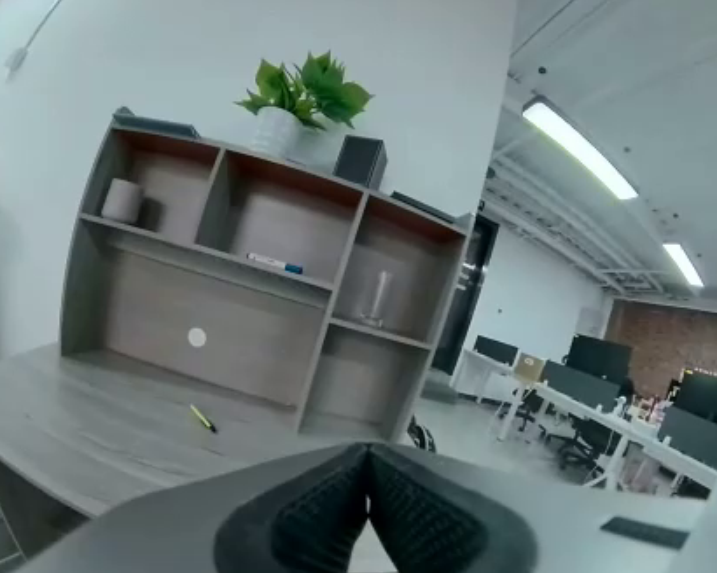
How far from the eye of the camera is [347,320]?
0.561m

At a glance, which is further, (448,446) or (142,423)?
(448,446)

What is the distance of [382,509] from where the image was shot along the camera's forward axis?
0.277ft

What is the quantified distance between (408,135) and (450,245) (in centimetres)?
33.3

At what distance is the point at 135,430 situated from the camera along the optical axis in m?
0.342

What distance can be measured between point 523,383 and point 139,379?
3037 millimetres

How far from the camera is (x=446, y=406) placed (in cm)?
310.6

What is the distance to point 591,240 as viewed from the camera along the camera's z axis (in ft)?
9.437

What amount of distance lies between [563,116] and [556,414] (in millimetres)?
3987

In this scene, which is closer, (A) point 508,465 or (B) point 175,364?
(B) point 175,364

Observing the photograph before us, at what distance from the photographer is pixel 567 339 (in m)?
3.804

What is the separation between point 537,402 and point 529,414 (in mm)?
211

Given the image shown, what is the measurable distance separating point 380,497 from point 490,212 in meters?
4.048

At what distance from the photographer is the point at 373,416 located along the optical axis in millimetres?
693

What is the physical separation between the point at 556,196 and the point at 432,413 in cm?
289.8

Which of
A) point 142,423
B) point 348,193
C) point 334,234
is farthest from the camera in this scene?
point 334,234

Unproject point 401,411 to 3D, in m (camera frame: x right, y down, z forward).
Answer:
(0.108, 0.315, 0.614)

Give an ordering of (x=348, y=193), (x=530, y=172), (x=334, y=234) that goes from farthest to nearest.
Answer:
(x=530, y=172), (x=334, y=234), (x=348, y=193)

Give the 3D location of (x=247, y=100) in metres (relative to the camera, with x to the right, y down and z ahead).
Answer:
(-0.235, -0.401, 0.489)

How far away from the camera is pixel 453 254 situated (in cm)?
61.7

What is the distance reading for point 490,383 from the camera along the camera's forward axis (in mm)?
3458

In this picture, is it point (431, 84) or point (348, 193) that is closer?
point (348, 193)

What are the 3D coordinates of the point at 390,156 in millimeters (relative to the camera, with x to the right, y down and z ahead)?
(84, -351, 678)
